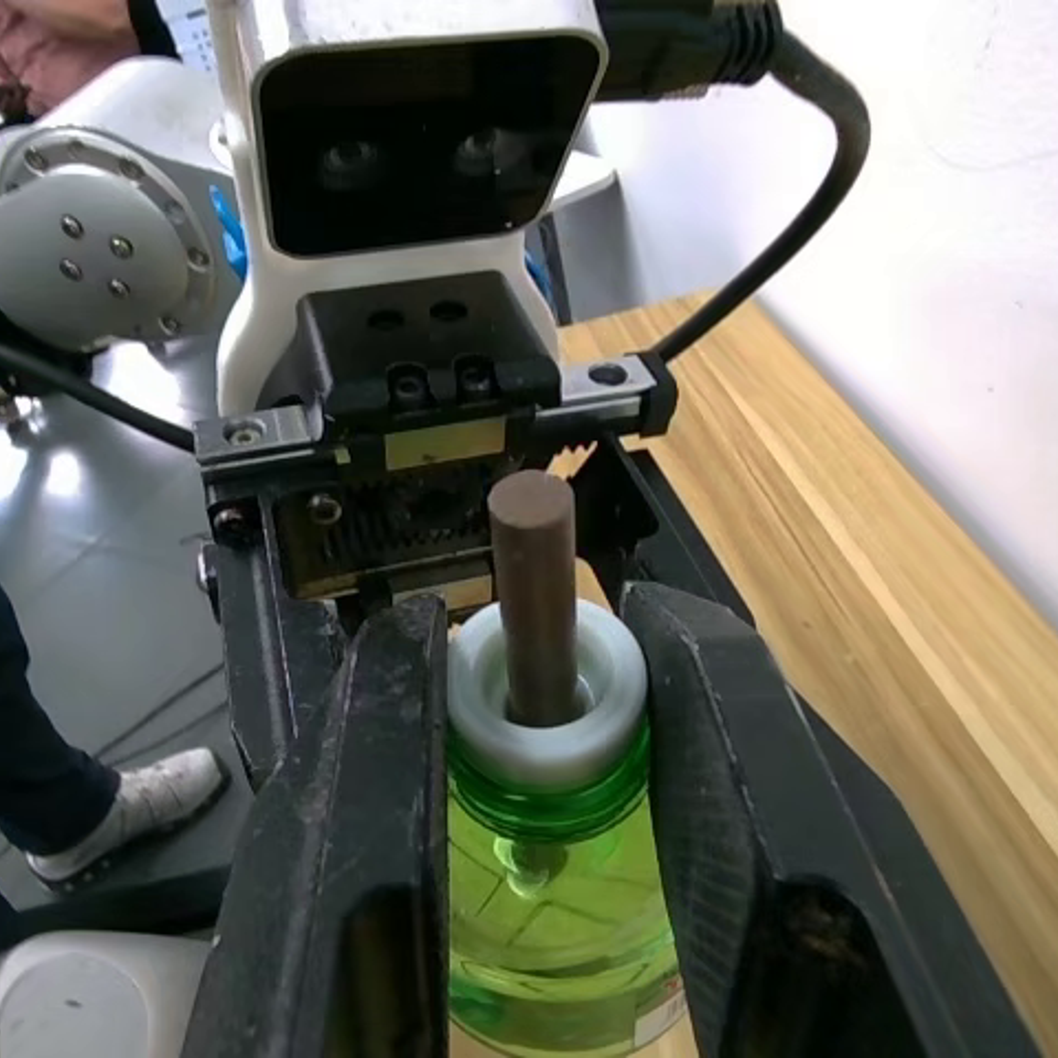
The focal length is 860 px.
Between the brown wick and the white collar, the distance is 1.6 cm.
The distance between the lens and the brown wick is 7.7 cm.
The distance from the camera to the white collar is 8.1 cm.
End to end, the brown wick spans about 2.5 cm.
